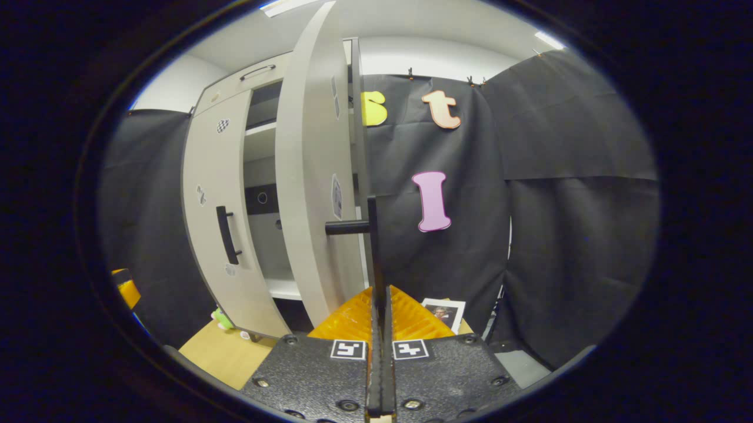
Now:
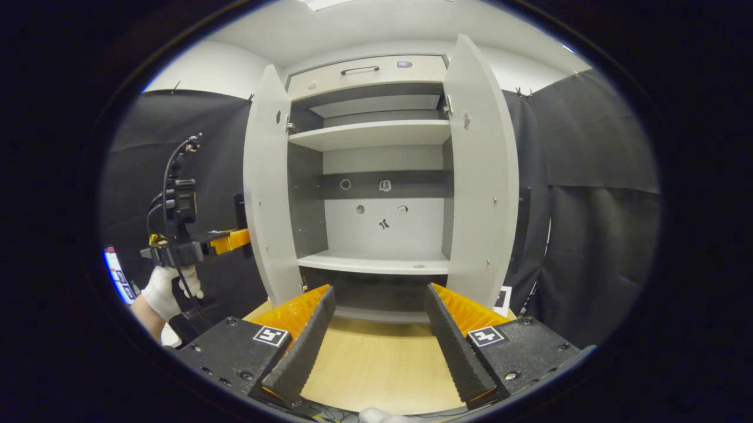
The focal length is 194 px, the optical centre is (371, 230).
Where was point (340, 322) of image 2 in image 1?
hidden
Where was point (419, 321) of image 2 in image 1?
hidden
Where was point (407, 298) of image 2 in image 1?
hidden
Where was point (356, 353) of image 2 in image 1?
hidden
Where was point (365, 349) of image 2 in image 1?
hidden
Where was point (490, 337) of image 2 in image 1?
on the gripper
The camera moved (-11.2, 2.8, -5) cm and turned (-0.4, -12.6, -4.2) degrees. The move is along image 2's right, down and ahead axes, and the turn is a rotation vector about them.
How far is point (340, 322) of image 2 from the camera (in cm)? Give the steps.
In image 1: hidden, so can't triangulate
Estimated depth ≈ 74.0 cm
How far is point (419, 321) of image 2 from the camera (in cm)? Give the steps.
In image 1: hidden, so can't triangulate
Estimated depth ≈ 70.0 cm
